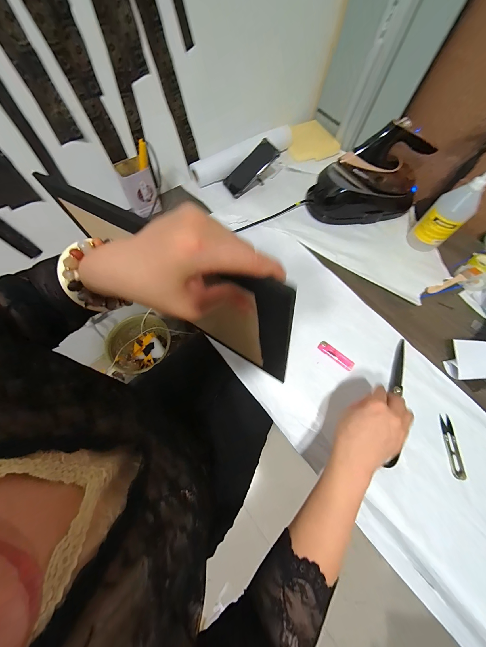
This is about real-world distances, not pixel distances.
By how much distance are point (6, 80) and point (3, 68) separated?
0.66 inches

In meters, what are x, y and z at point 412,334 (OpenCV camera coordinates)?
(0.381, 0.025, 0.511)

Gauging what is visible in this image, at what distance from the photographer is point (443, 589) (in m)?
0.348

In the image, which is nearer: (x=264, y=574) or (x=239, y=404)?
(x=264, y=574)

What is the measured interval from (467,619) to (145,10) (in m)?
1.136

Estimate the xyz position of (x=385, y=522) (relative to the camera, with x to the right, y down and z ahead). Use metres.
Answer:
(0.235, 0.329, 0.378)

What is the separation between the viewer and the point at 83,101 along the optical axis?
0.447m

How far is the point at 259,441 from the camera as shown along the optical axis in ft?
1.793

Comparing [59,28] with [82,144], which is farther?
[82,144]

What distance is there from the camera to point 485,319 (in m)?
0.529

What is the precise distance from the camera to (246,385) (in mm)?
478

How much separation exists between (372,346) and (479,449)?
0.241m

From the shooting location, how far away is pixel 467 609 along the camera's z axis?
0.336 m

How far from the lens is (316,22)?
65.0cm

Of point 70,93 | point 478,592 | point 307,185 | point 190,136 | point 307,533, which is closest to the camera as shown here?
point 307,533

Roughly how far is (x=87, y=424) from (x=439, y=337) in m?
0.657

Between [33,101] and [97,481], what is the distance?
62.7 cm

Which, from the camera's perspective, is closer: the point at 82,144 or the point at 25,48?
the point at 25,48

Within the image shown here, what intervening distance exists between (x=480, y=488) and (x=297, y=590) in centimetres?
36.2

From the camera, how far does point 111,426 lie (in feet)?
0.827

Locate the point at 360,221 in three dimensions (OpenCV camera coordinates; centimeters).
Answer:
(32.6, -28.5, 63.3)

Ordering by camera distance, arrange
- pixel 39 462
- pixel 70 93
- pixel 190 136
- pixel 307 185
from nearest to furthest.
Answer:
1. pixel 39 462
2. pixel 70 93
3. pixel 190 136
4. pixel 307 185

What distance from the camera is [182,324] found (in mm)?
1040
